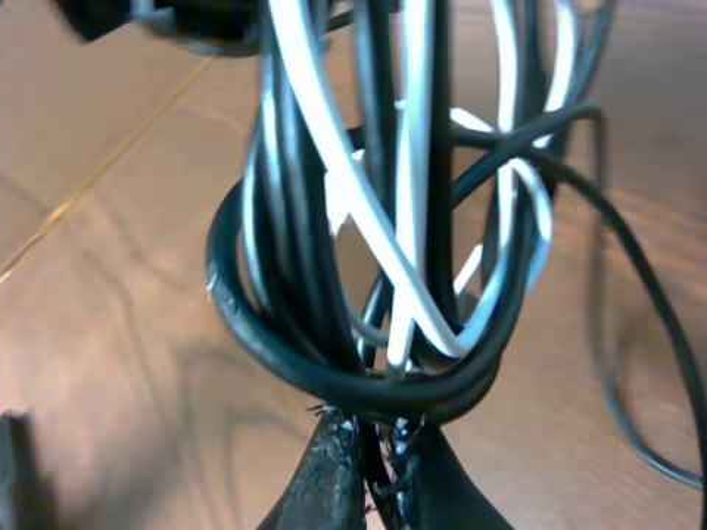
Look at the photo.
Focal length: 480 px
In terms of distance to the camera, which is greater: point (656, 334) or point (170, 486)?
Answer:
Point (170, 486).
What's nearer the camera in this picture, point (289, 495) or point (153, 292)?
Answer:
Point (289, 495).
Which is at a greater distance from the camera, point (9, 315) or point (69, 186)?
Answer:
Point (69, 186).
What distance is there between point (153, 292) and point (118, 405)? Roughly is fine. Write numbers in words.
Answer:
Twelve centimetres.
